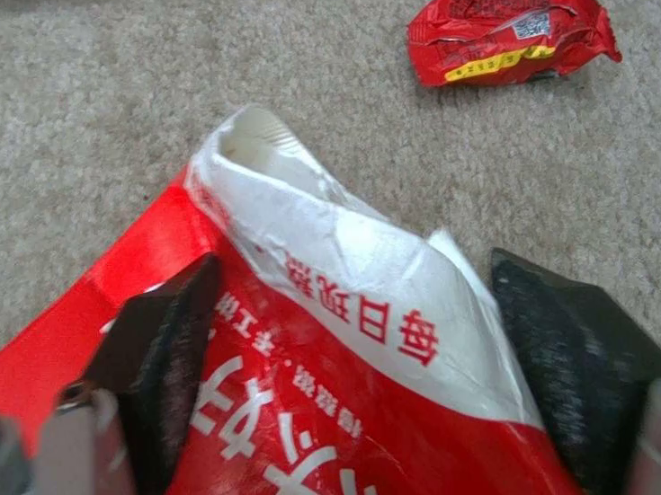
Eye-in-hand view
**Roughly how much farther back than the spot at 320,137 is the spot at 589,66? Measure in inches.**
1.3

**What depth does the camera see the small red wrapper at 513,25 at? Measure in inches.**
7.9

**The spot at 448,36 — depth? Measure in inches.**
7.8

